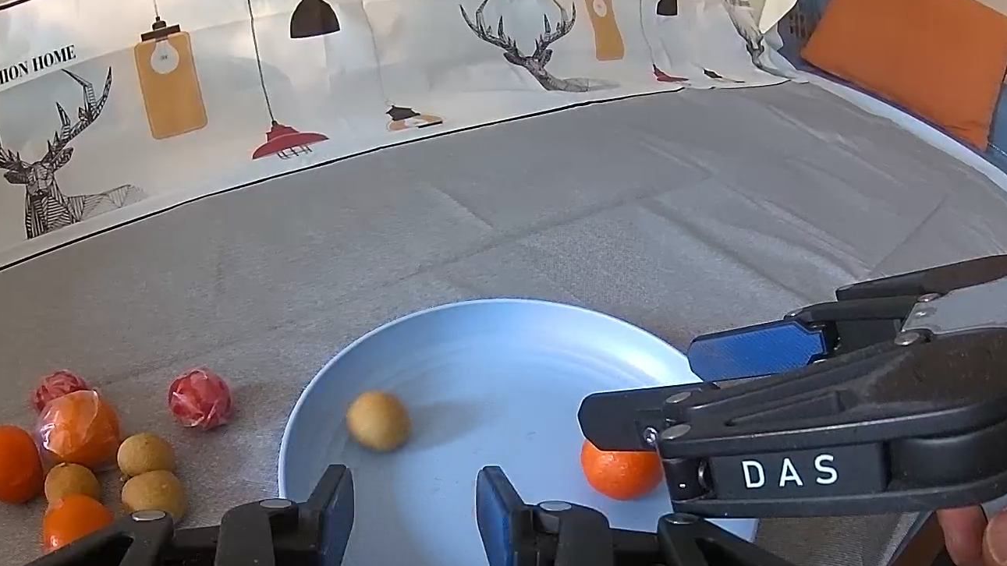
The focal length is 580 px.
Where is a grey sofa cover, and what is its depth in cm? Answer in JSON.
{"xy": [512, 210], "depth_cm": 43.9}
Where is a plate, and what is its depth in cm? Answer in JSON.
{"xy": [512, 334], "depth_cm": 30.1}
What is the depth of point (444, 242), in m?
0.404
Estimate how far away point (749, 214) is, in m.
0.442
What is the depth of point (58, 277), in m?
0.388
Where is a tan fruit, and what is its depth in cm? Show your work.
Position in the image: (380, 420)
Edge pixels: (345, 421), (410, 421)
Size in the image = 410 - 345 = 65 px
Real size: about 2.9 cm
Distance = focal length * real size / size in the image = 580 * 2.9 / 65 = 25.9 cm
